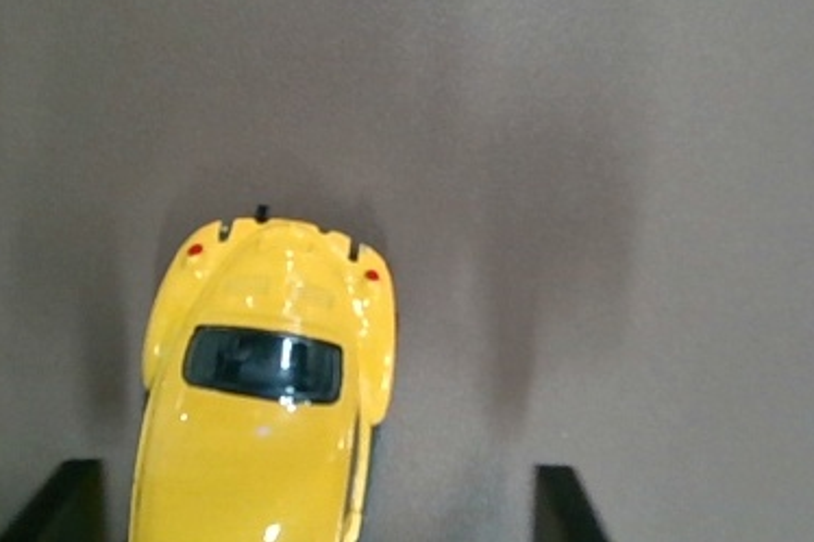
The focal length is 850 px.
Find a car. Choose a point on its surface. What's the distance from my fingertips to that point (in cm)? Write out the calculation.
Where the fingertips would meet: at (326, 492), depth ≈ 16.4 cm
Car: at (268, 358), depth ≈ 14.1 cm
Ahead = object depth − fingertip depth = 14.1 − 16.4 = -2.3 cm
Right of the fingertips ≈ -0.8 cm
Down from the fingertips ≈ -3.1 cm
Straight-line distance = √(ahead² + right² + down²) = √((-2.3)² + (-0.8)² + (-3.1)²) = 3.9 cm
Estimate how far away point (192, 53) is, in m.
0.163
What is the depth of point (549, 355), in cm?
17.2
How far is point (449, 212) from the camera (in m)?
0.168
